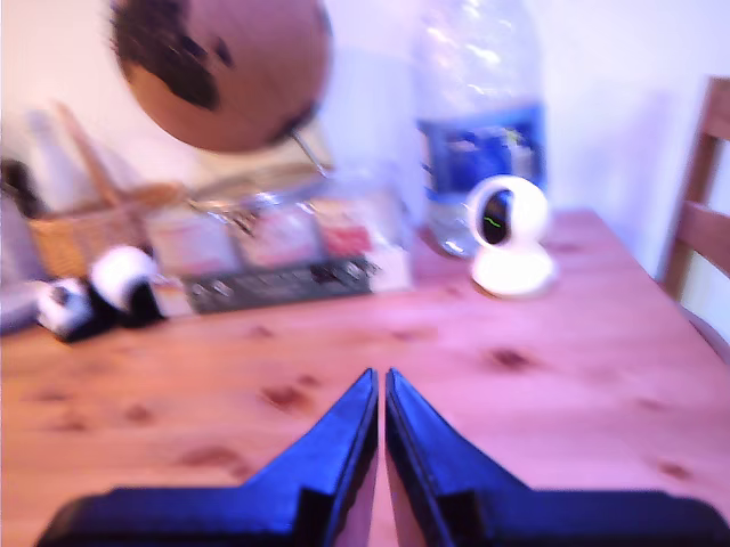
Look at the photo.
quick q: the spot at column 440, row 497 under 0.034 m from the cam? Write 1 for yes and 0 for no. 0
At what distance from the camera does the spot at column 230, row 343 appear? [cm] ~55.7 cm
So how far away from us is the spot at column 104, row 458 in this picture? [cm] ~40.9 cm
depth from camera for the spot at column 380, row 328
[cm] ~53.3 cm
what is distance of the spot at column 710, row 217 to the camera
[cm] ~59.5 cm
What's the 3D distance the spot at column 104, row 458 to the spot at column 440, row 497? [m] ~0.419 m
